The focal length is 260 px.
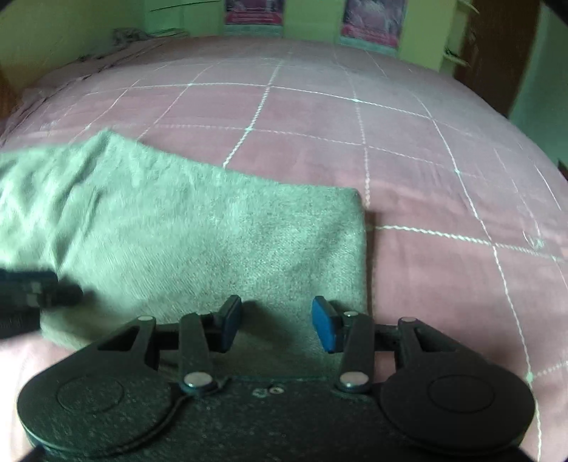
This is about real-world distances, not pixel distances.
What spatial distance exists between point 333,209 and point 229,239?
0.080 meters

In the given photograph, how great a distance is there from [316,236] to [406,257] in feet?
0.255

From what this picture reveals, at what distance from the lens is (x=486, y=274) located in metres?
0.187

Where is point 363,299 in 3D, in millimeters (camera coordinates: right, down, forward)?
(54, 36, 157)

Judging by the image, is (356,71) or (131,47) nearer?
(356,71)

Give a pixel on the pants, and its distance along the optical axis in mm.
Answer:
(212, 242), 179 mm

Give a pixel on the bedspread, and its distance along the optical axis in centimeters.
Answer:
(426,160), 29.8 centimeters

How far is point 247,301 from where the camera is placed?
0.506 feet

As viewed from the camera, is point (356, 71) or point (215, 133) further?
point (356, 71)

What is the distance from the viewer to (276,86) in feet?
1.344

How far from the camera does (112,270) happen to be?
0.525 ft

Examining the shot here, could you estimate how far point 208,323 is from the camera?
0.100 meters

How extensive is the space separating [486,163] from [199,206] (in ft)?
1.430

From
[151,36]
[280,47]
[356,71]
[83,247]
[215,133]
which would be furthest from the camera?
[151,36]

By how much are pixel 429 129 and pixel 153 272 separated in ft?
1.462

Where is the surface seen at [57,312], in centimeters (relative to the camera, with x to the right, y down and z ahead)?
(-16.1, 5.1, 13.6)

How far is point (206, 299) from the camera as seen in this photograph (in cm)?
15.4

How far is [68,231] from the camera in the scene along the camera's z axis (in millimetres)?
176

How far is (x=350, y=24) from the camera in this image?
1.164 m
